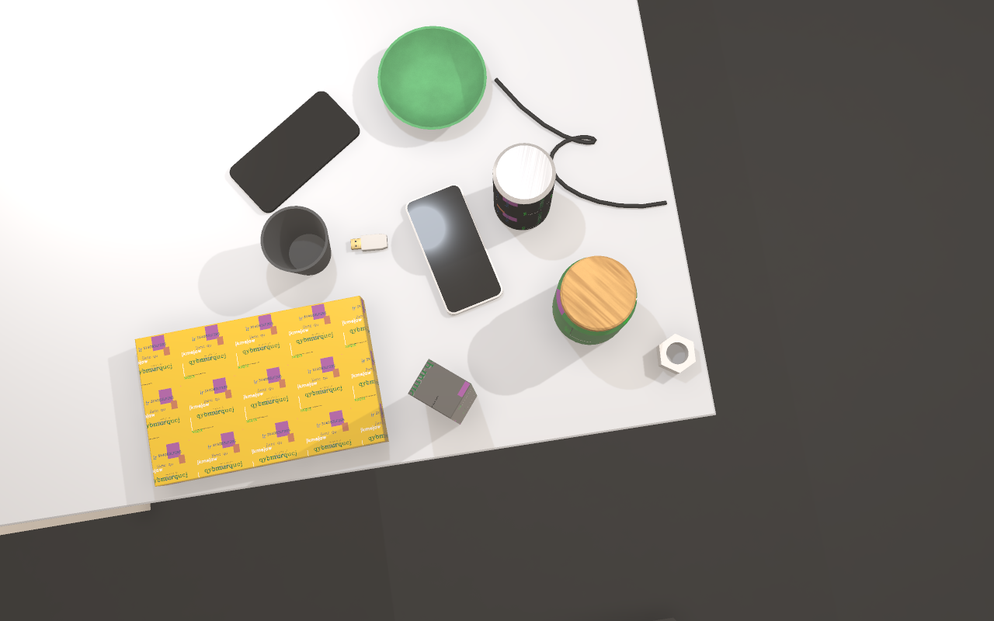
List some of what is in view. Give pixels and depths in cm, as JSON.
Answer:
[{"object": "phone", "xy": [453, 249], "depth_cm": 105.3}, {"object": "box", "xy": [260, 390], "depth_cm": 100.3}]

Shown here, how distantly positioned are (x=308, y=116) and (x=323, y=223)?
166mm

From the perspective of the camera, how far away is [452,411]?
2.767ft

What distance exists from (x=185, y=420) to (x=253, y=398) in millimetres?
78

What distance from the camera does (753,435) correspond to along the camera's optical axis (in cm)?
168.0

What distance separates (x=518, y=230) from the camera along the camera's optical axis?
1064 mm

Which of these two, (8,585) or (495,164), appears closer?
(495,164)

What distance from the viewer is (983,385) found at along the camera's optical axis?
169.0 cm

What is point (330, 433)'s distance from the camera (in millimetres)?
996

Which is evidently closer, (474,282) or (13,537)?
(474,282)

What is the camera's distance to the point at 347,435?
3.265 feet

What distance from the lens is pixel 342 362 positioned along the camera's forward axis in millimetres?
1007

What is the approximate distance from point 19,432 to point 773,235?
1307mm

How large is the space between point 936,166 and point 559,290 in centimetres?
114.2

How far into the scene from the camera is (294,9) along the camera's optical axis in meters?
1.108

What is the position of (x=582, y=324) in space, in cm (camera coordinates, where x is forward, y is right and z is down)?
(93.7, 8.7, 1.4)

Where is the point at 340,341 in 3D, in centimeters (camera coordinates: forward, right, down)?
(101.1, -17.3, 3.5)

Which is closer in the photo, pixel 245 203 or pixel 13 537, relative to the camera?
pixel 245 203
